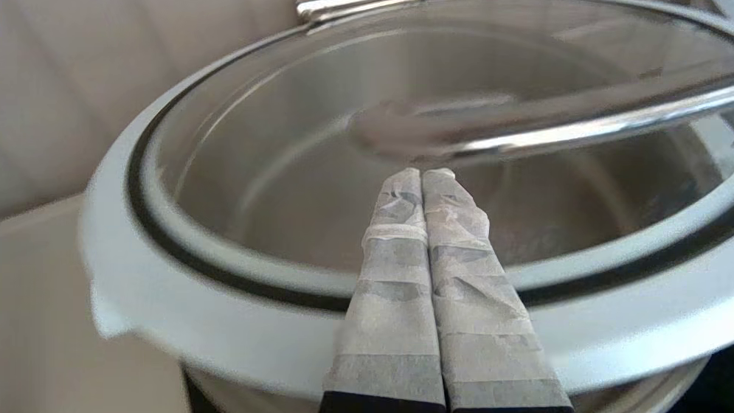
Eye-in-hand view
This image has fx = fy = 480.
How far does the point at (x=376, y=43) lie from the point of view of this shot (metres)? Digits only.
0.382
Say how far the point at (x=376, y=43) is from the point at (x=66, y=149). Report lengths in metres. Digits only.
0.289
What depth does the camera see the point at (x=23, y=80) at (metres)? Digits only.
0.382
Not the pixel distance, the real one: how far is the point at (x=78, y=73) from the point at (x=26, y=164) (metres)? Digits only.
0.101
